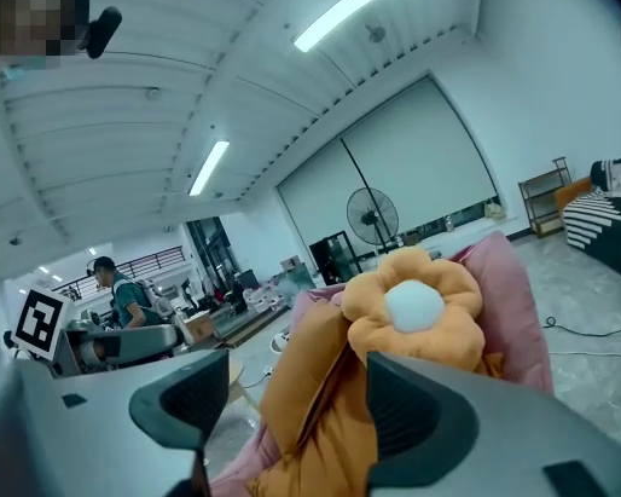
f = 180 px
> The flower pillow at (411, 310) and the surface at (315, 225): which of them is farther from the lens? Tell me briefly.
The surface at (315, 225) is the farther one.
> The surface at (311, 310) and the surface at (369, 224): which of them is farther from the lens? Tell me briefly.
The surface at (369, 224) is the farther one.
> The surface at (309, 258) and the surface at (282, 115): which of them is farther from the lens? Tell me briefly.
The surface at (309, 258) is the farther one.
